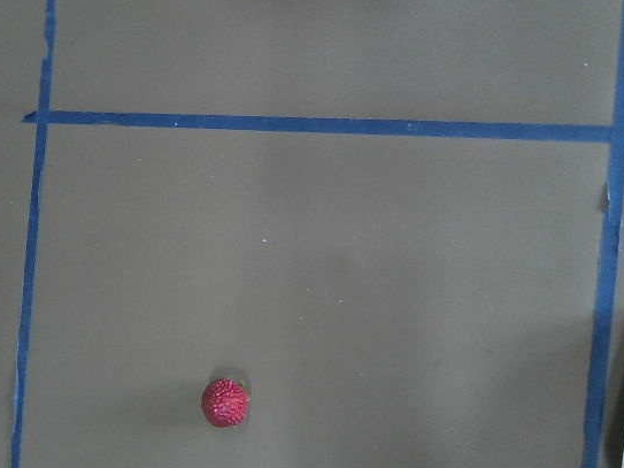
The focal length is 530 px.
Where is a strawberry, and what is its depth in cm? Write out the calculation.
Location: (224, 396)
Edges: (225, 378), (225, 426)
Size in pixels = 426 − 378 = 48 px
Physical size ≈ 3.1 cm
Distance from the camera = focal length × physical size ÷ size in pixels = 530 × 3.1 ÷ 48 = 34.2 cm
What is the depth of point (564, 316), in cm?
32.4
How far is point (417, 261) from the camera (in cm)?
34.5
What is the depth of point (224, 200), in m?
0.378
